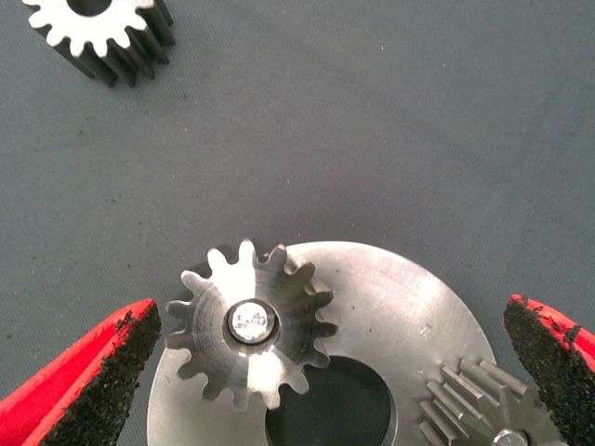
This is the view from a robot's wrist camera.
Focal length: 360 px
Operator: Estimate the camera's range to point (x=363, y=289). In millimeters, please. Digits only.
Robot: 136
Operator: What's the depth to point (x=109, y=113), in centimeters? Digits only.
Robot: 13.9
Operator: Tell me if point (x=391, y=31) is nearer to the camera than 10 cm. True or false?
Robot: false
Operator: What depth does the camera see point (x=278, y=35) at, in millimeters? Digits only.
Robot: 144
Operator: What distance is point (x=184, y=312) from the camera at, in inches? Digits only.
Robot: 4.0
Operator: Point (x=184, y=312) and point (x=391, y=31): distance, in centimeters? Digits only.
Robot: 13.4
